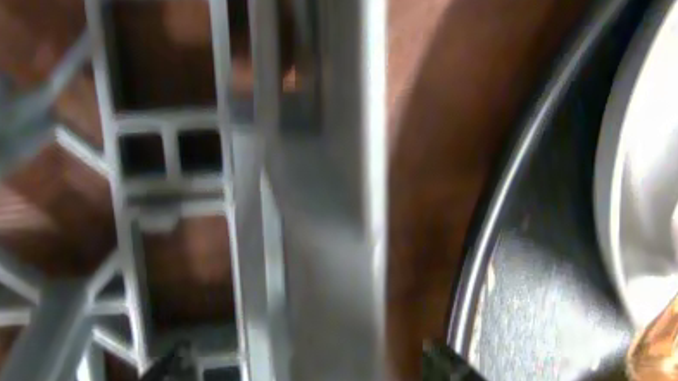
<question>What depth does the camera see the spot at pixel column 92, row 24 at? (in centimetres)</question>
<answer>12.7 centimetres</answer>
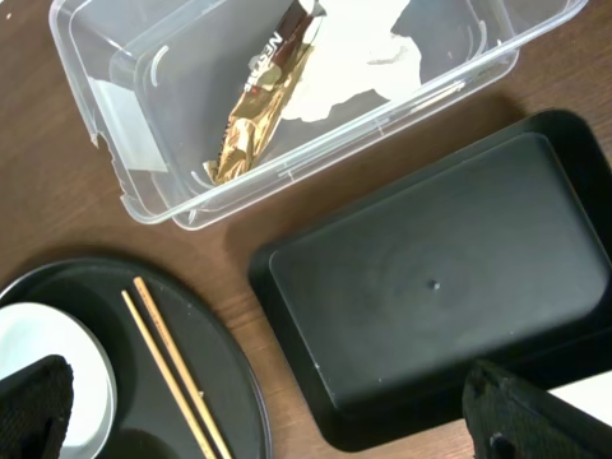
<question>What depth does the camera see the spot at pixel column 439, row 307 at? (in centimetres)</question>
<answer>35.9 centimetres</answer>
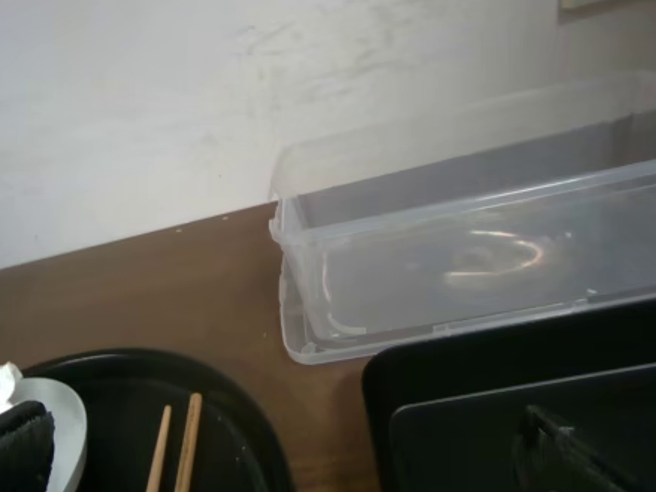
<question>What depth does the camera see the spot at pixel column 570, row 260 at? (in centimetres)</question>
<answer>33.7 centimetres</answer>
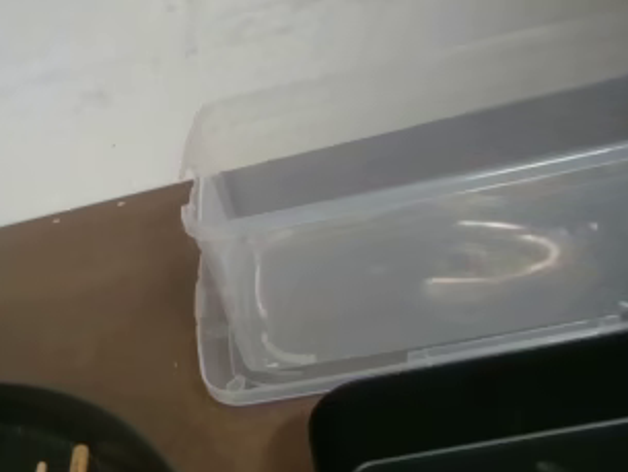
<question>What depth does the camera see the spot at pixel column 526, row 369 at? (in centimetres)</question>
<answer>29.4 centimetres</answer>
